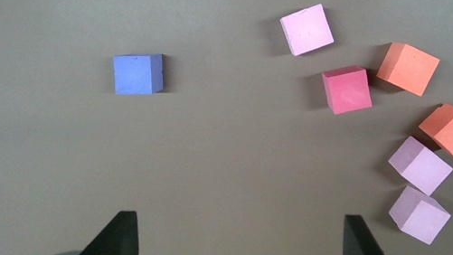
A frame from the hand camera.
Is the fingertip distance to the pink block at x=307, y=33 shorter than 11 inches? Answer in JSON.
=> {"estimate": false}
